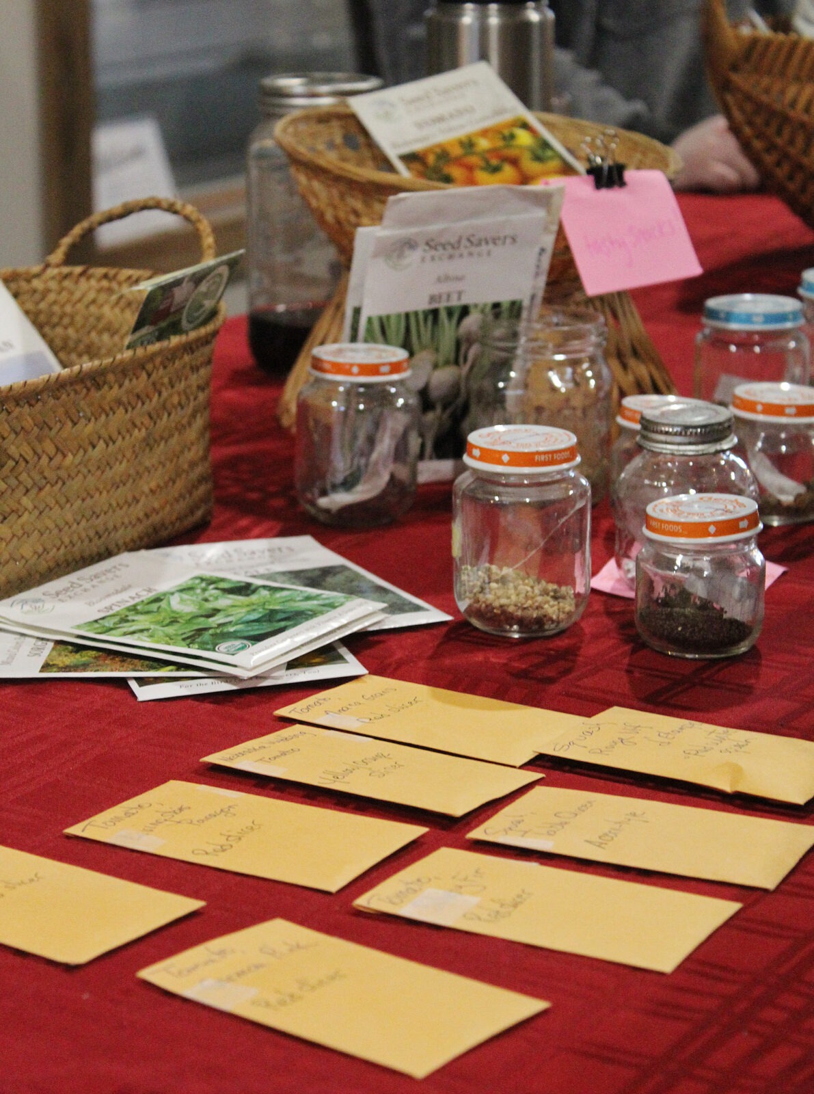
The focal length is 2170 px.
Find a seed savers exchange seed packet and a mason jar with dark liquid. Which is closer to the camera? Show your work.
Seed savers exchange seed packet: at (309, 574), depth ~ 85.6 cm
Mason jar with dark liquid: at (288, 225), depth ~ 110.5 cm
Compare the depths: 85.6 < 110.5
Closer: seed savers exchange seed packet
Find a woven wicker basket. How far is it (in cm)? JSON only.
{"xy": [363, 198], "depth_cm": 93.2}
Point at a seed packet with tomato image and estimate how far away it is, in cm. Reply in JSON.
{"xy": [462, 131], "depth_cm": 100.0}
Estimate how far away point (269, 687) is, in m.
0.773
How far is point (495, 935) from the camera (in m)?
0.637
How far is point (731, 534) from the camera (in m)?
0.770
